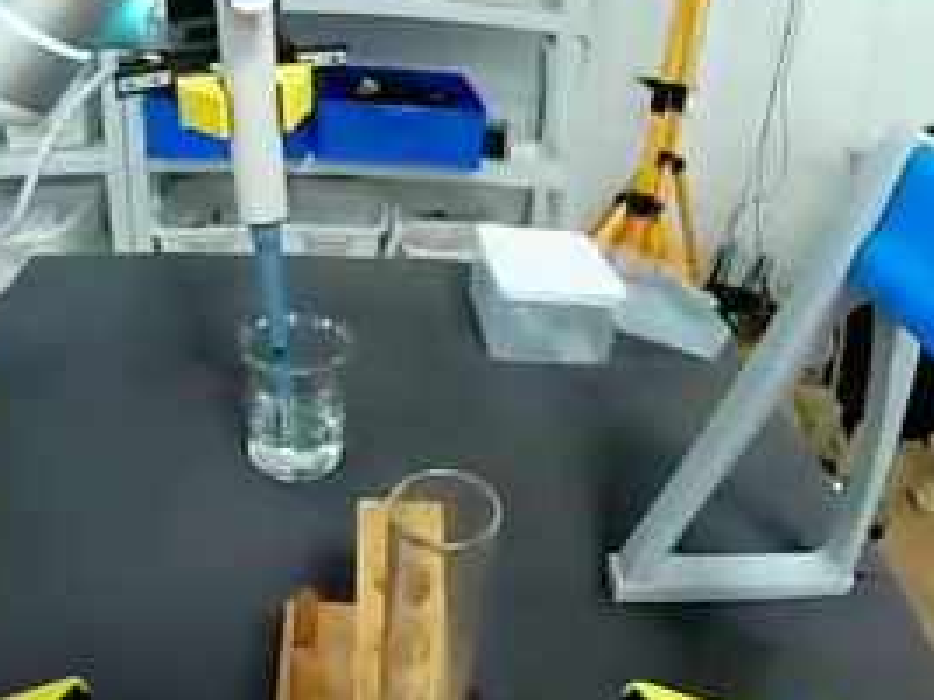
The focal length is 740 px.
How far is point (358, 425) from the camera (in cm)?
49.8
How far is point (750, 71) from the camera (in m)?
2.011
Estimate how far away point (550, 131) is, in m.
2.067
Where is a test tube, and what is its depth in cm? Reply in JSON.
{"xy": [442, 516], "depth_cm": 13.5}
